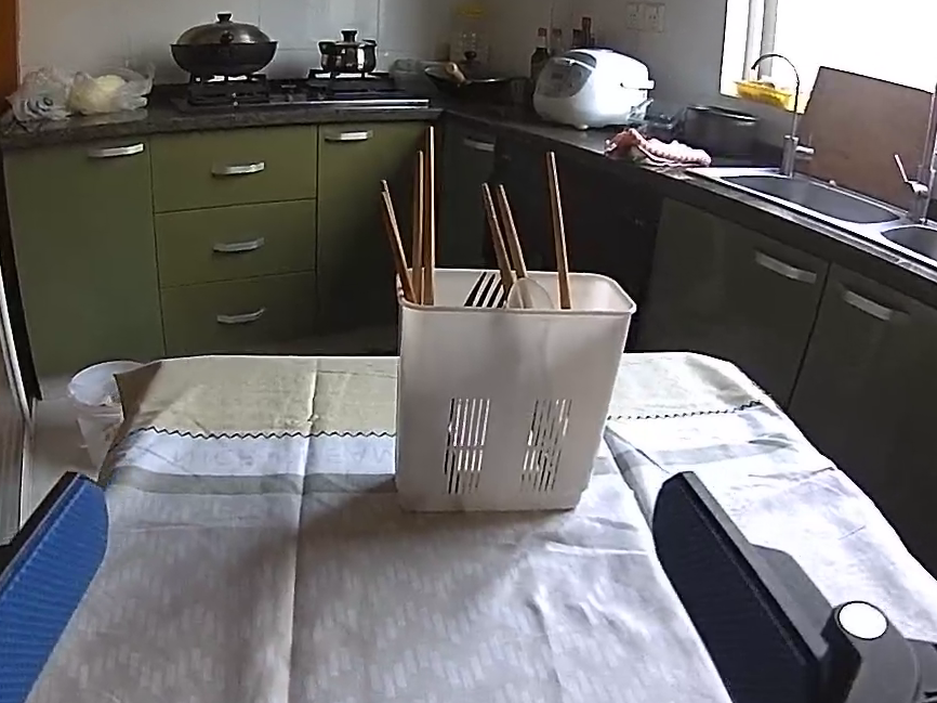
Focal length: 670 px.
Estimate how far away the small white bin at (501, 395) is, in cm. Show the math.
Actual span ≈ 13.7 cm
Edge pixels: (398, 388), (610, 396)
Span in pixels = √((610 − 398)² + (396 − 388)²) = 212 px
Distance from the camera = focal length × actual span / span in pixels = 670 × 13.7 / 212 = 43.3 cm
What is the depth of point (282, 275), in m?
1.969
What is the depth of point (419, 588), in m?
0.380
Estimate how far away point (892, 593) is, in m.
0.333
